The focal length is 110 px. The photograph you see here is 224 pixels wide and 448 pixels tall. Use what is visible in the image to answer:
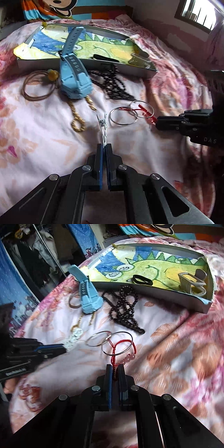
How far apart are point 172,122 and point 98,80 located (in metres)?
0.151

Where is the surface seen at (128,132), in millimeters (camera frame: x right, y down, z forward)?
(23, 27, 137)

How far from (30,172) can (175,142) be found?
0.189 metres

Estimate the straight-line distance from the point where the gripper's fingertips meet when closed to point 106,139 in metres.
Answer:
0.011

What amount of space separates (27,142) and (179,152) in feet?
0.621

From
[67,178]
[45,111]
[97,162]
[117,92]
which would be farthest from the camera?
[117,92]

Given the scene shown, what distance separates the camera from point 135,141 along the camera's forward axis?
4.82 inches

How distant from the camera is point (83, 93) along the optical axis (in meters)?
0.149

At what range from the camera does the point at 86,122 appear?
14.3 centimetres

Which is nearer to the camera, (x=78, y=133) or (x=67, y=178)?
(x=67, y=178)

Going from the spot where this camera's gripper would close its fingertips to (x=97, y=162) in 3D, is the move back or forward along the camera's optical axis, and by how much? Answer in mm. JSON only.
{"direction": "back", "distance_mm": 43}

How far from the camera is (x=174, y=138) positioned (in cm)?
13.7

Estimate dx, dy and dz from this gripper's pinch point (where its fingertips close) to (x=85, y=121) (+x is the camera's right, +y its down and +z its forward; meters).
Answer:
(-0.026, -0.031, 0.017)

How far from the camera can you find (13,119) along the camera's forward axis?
0.085 m

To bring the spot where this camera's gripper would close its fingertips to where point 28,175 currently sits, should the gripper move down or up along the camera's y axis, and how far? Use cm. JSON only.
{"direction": "down", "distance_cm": 2.1}

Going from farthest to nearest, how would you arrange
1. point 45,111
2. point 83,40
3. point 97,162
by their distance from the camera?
point 83,40 > point 45,111 > point 97,162

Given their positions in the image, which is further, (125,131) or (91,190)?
(125,131)

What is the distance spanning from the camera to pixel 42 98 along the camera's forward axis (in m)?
0.136

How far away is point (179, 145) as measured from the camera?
12.6 cm

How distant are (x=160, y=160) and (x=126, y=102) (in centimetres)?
12.0

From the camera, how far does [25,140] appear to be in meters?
0.083

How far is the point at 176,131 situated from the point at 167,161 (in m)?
0.066

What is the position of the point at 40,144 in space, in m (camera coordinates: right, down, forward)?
(-0.077, 0.034, 0.092)

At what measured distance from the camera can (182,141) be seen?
0.134m

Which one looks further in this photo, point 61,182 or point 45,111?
point 45,111

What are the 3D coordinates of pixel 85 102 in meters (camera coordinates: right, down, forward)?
(-0.041, -0.014, 0.162)

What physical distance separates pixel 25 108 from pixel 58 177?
0.362 feet
